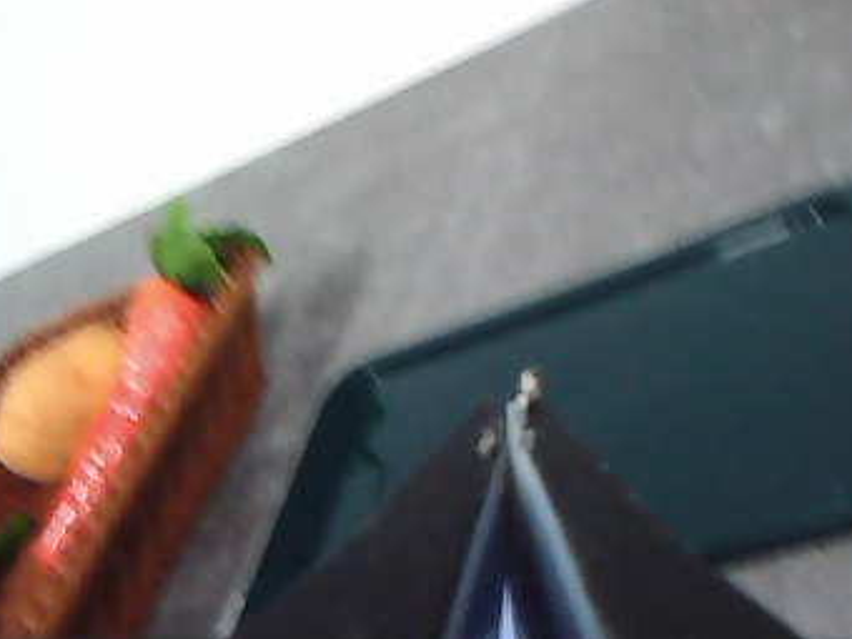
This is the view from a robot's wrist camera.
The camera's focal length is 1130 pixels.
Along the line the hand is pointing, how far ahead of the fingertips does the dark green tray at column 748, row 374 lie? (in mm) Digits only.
242
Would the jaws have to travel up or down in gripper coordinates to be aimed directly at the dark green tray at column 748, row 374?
down
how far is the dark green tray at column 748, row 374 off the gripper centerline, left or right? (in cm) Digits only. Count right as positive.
8
